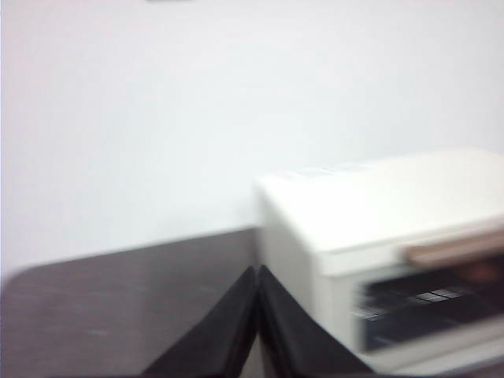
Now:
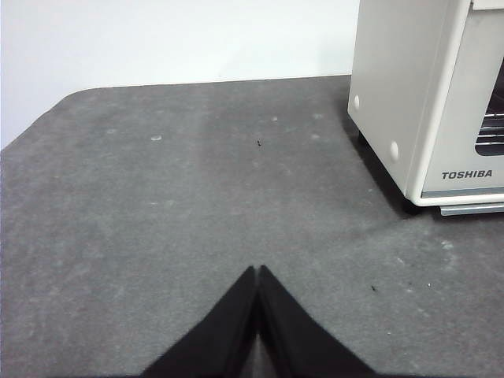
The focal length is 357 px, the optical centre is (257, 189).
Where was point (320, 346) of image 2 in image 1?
on the gripper
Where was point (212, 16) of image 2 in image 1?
[139, 194]
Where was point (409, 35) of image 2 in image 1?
[290, 267]
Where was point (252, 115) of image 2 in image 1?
[181, 286]
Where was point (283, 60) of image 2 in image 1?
[205, 219]
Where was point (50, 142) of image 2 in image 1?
out of view
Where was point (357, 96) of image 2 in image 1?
hidden
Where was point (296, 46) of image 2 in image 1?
[215, 208]
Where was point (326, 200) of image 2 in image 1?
out of view
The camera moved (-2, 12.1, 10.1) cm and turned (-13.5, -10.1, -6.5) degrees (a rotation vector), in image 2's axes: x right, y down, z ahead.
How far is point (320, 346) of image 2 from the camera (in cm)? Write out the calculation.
In image 1: it moves with the camera, so can't triangulate
Estimated depth ≈ 7.2 cm
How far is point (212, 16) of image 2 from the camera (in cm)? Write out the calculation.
In image 1: (139, 194)
Lens distortion: small
With the camera's turn undone = (139, 194) rotated by (13.5, 10.1, 6.5) degrees = (208, 100)
Parallax in y = 100 − 16 = 84 px
Pixels from centre = 100 − 189 = -89 px
Depth = (focal length × move down − pixels from centre × move ahead) / parallax = (357 × 12.1 − (-89) × 10.1) / 84 = (4319.7 − (-898.9)) / 84 = 5218.6 / 84 = 62.1 cm
